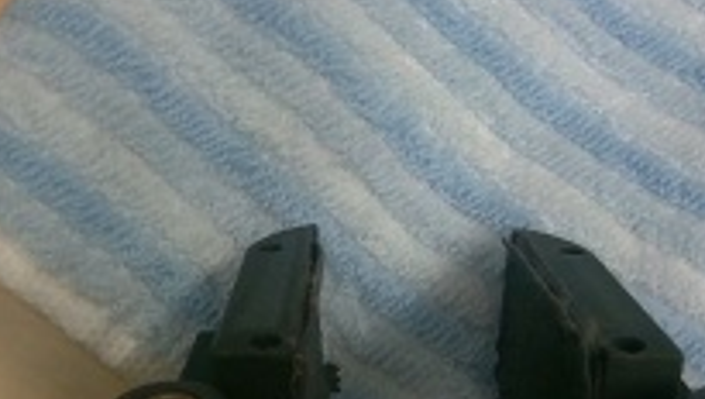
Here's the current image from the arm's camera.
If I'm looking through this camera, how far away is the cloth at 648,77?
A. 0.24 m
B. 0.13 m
B.
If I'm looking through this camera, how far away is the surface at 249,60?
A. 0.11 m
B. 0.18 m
A.
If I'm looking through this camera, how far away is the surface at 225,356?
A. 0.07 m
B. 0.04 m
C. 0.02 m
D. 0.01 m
A.
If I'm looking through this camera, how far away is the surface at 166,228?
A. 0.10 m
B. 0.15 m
A.
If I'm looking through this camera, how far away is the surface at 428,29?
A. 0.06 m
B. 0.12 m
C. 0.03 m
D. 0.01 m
B.
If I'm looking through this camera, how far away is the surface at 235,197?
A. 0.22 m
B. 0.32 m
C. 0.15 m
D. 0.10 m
D.
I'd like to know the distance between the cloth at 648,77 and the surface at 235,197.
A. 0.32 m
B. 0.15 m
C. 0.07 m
C.
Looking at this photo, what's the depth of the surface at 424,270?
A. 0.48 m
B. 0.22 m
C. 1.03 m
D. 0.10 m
D.
